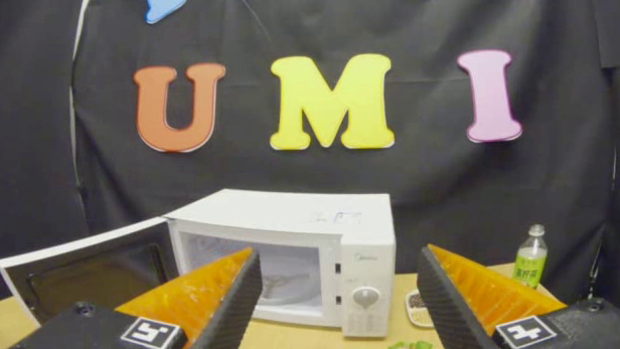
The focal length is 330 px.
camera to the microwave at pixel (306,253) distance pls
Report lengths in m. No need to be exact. I'd estimate 0.64 m.
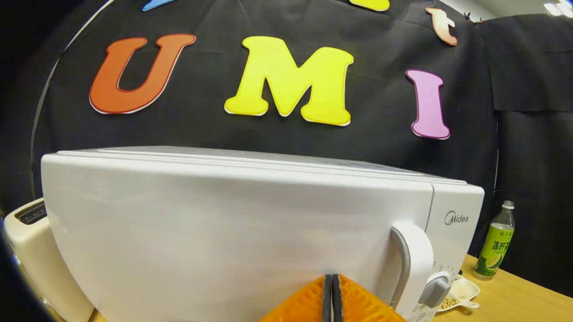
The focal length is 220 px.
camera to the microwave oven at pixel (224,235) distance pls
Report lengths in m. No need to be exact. I'd estimate 0.11 m.
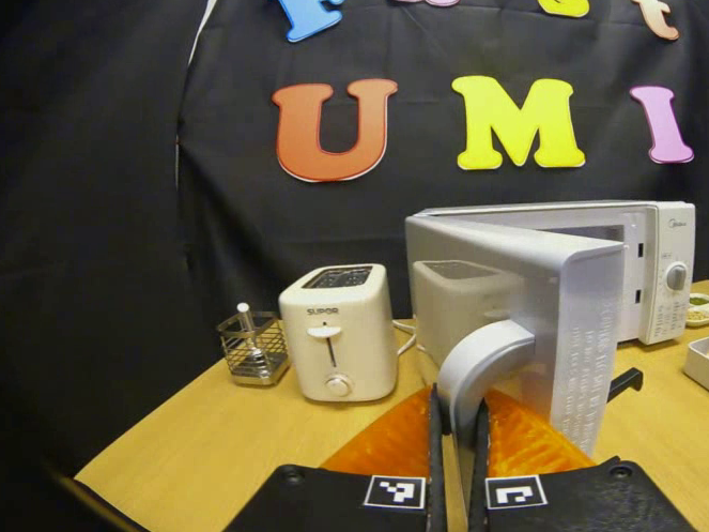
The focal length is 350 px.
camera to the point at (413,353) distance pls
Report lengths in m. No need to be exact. I'd estimate 0.52 m.
